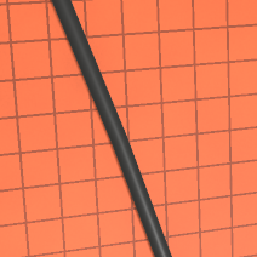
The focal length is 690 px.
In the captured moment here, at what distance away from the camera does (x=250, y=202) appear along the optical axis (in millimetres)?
293

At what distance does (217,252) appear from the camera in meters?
0.29

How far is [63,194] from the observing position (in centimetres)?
27.5

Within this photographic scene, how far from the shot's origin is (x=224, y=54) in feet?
0.90
